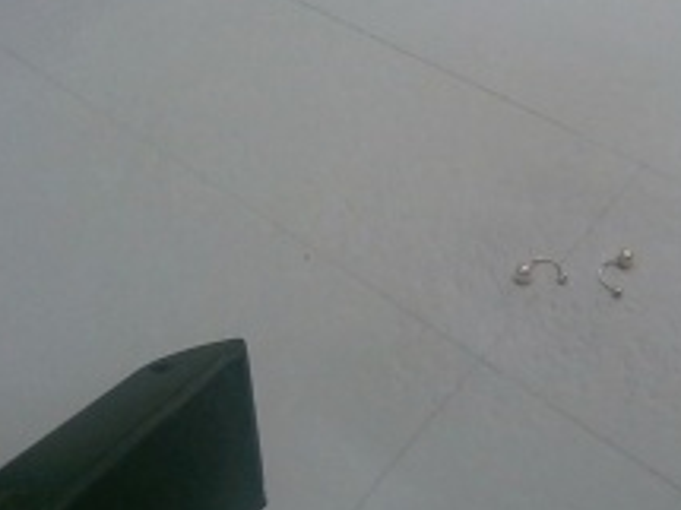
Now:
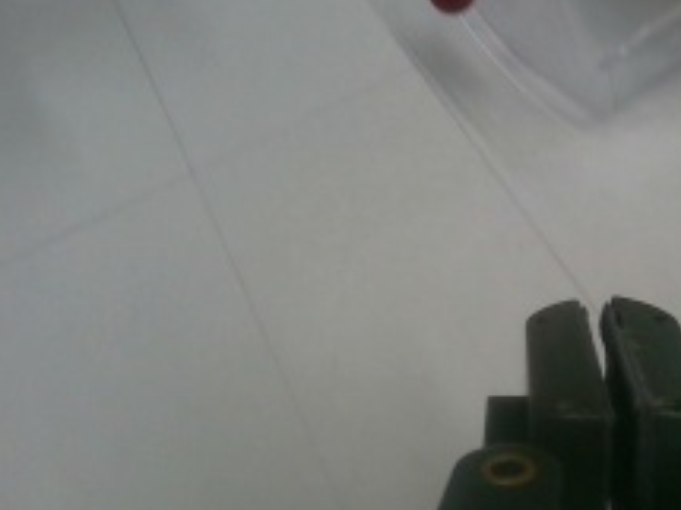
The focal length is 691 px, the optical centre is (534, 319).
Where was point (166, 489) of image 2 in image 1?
[7, 184]
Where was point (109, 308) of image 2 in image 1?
out of view
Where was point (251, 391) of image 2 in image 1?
[56, 116]
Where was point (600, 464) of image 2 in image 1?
on the gripper
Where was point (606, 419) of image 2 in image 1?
on the gripper
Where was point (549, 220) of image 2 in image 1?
out of view
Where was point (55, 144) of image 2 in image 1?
out of view
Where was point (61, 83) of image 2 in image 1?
out of view
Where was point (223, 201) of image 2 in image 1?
out of view
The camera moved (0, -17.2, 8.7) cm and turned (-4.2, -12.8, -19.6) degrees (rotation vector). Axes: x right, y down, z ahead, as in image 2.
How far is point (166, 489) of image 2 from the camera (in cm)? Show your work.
Match in image 1: (7, 184)
Lens distortion: small
Without the rotation = (7, 184) rotated by (4.2, 12.8, 19.6) degrees = (280, 22)
Shift in y = 22 - 489 = -467 px
Pixels from centre = 22 - 319 = -297 px
Depth = (focal length × move down - pixels from centre × move ahead) / shift = (691 × (-17.2) - (-297) × 8.7) / (-467) = (-11885.2 - (-2583.9)) / (-467) = -9301.3 / (-467) = 19.9 cm
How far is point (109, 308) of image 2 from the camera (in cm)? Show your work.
Match in image 1: out of view, so can't triangulate
Depth ≈ 22.6 cm
